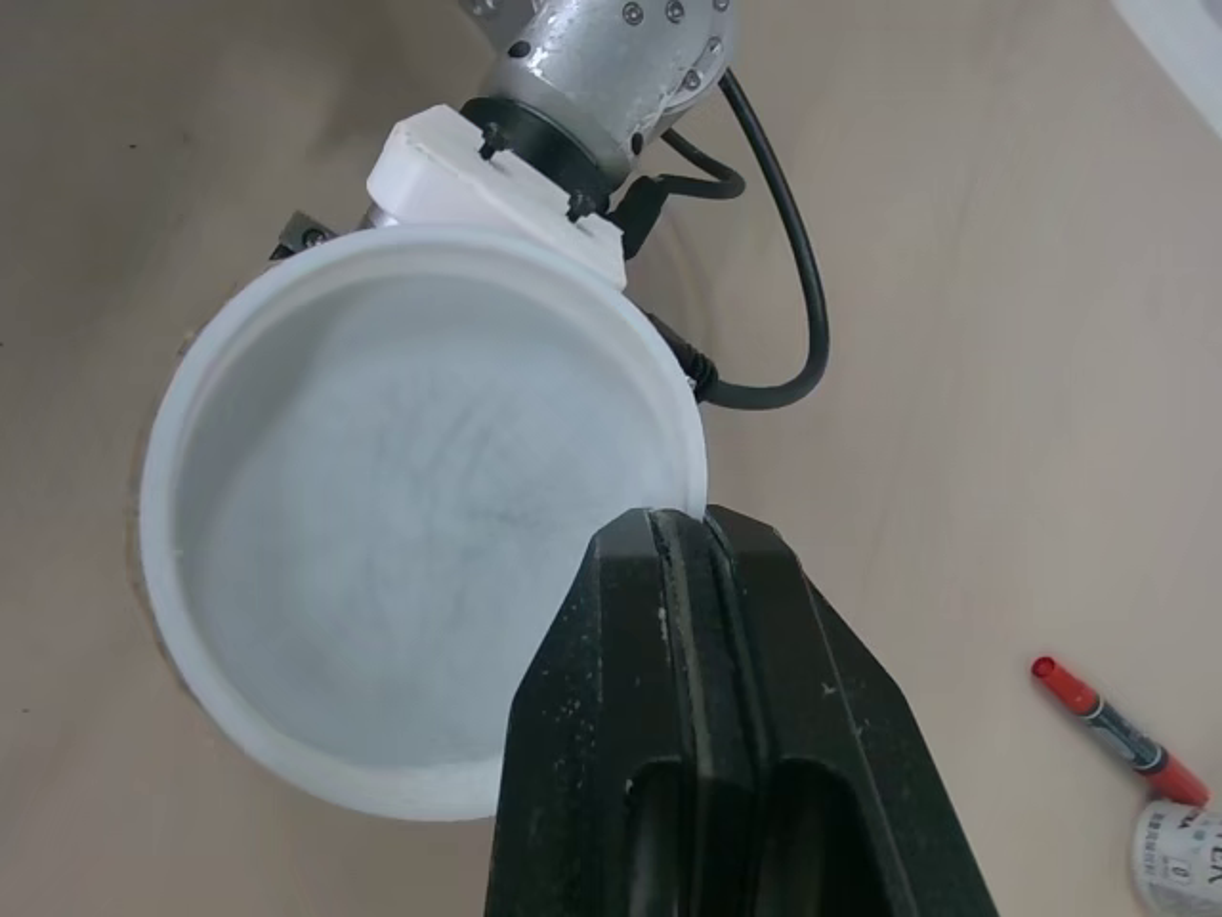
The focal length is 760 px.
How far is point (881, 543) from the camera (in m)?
0.32
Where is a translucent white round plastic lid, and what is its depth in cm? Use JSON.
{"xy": [401, 434], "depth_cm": 10.7}
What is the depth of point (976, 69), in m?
0.41
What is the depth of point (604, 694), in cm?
6.1
